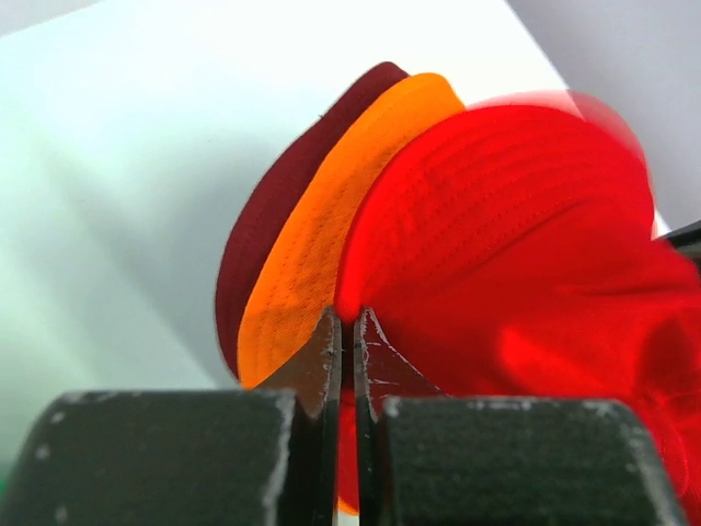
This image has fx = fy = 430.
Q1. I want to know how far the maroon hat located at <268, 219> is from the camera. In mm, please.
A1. 156

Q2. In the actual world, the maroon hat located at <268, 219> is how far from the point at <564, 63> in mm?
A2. 591

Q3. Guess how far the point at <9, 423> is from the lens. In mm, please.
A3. 260

